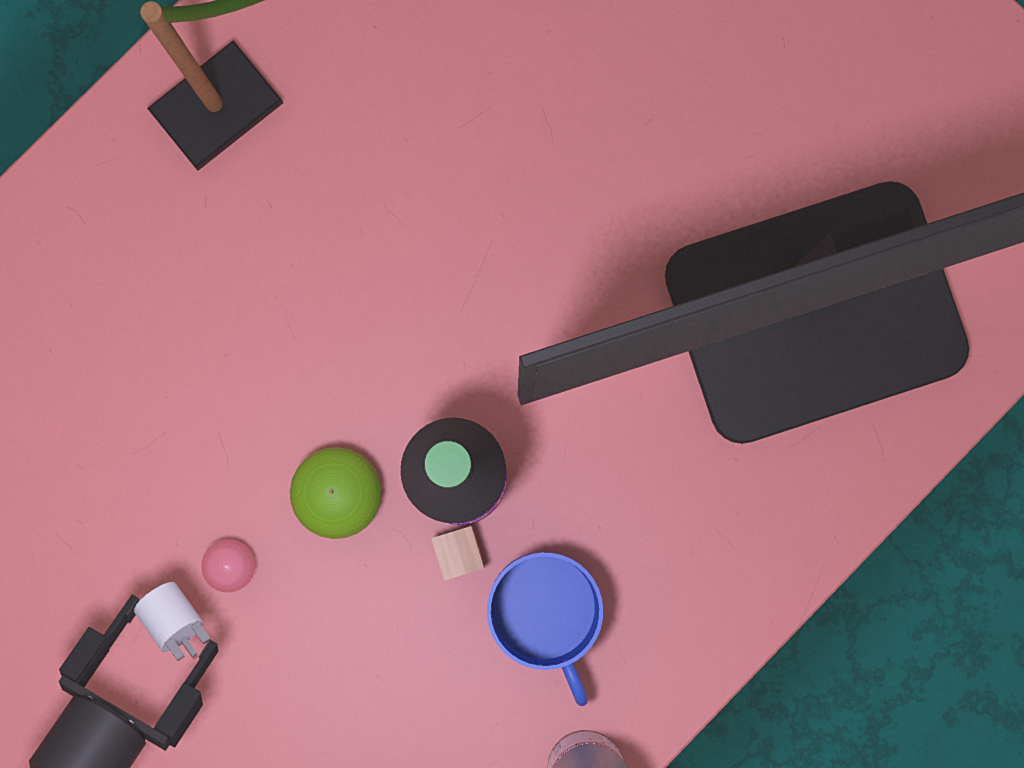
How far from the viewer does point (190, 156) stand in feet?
4.986

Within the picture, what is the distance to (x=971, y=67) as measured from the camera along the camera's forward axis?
1541mm

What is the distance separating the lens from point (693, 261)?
4.979ft

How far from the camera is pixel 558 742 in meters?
1.487

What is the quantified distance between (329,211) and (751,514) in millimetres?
427

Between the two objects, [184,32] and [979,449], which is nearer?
[184,32]

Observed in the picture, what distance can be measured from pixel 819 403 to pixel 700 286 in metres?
0.136

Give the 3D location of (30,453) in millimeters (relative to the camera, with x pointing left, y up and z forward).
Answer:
(394, -57, 1515)

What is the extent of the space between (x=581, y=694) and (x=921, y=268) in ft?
1.358

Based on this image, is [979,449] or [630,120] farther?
[979,449]

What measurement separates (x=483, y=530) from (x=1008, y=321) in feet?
1.525

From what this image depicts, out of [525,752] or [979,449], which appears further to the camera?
[979,449]

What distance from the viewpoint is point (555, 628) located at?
1499 mm

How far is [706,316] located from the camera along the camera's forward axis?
115.7 centimetres

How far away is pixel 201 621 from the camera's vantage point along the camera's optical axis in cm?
135.8

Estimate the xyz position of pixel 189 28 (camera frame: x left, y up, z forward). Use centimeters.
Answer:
(26.9, 29.7, 154.4)

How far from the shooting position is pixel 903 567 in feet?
7.878

